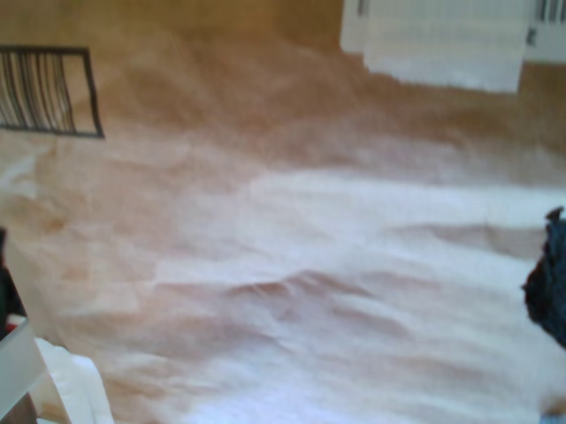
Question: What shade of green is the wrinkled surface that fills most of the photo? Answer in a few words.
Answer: It's not green; it's brownish.

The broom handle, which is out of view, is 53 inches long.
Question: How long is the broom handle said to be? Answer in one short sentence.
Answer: The broom handle is 53 inches long.

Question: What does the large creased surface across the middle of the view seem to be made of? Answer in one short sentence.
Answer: It seems to be made of brown paper.

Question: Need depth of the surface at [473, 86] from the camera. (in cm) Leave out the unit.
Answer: 17.7

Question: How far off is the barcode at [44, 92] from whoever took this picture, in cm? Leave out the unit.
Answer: 22.8

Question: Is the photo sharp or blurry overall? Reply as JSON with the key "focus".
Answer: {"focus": "blurry"}

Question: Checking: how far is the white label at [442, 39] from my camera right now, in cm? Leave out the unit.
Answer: 17.6

